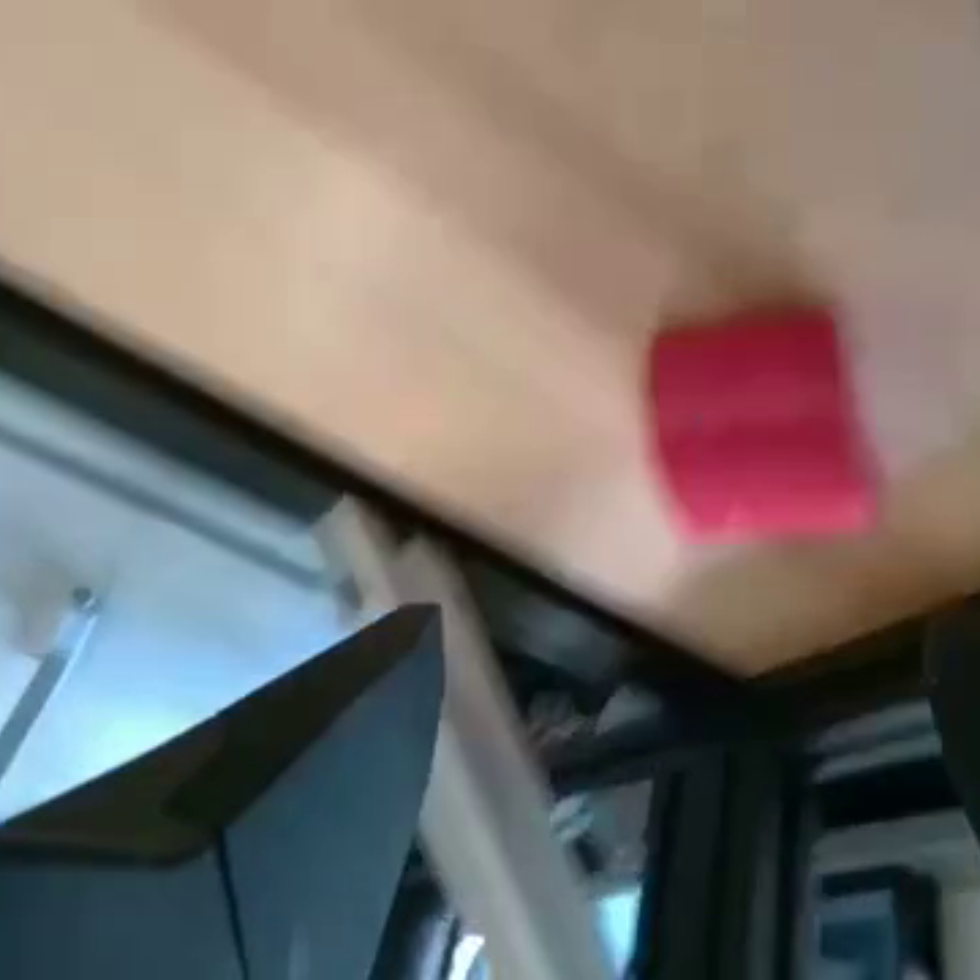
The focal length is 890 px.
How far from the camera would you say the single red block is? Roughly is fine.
13 centimeters
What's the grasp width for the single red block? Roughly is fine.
3 centimeters
